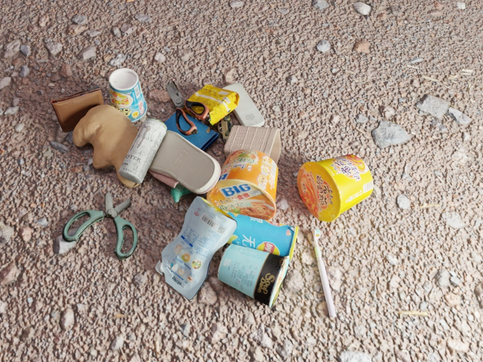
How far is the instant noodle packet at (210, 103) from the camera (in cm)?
115.9
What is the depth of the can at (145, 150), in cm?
104.3
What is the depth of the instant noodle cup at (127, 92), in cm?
113.5
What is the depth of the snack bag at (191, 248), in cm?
94.0
